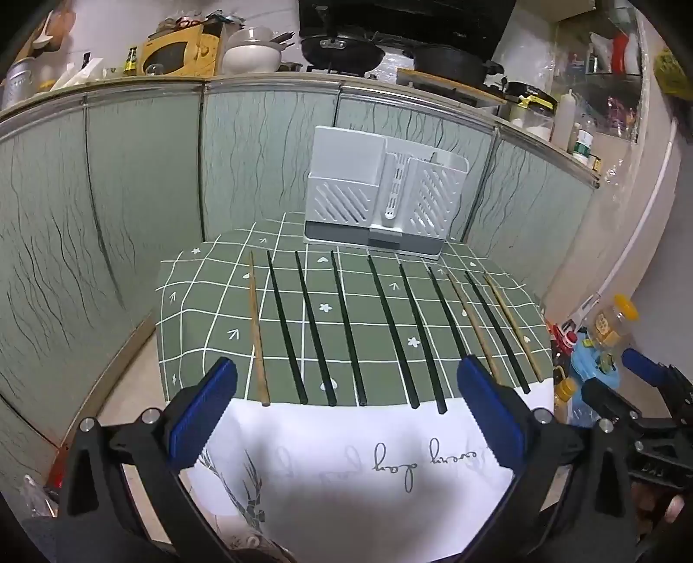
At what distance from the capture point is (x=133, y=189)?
0.49 meters

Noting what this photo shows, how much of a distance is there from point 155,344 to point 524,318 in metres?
0.97

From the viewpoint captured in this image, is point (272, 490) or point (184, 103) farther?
point (184, 103)

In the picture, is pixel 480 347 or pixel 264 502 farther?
pixel 480 347

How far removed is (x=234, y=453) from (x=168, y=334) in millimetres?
172

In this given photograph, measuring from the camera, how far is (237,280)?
0.32 m

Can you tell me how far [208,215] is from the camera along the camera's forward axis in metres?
0.86

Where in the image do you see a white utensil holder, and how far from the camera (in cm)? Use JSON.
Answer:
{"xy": [381, 195], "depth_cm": 38.6}

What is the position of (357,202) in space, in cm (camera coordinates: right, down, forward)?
(1.7, -12.6, 38.5)

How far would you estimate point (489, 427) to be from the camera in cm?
7.5

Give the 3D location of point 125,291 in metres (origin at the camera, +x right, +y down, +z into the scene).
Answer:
(-0.609, 0.012, 0.551)

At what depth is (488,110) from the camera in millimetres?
919

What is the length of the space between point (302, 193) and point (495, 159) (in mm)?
589

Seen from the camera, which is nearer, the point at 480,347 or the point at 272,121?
the point at 480,347

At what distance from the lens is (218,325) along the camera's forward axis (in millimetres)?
255

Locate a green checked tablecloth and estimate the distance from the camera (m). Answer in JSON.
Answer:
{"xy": [208, 303], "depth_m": 0.276}

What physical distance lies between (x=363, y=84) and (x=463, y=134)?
306 millimetres

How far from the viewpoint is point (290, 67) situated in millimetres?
775

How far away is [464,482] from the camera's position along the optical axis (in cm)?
16.0
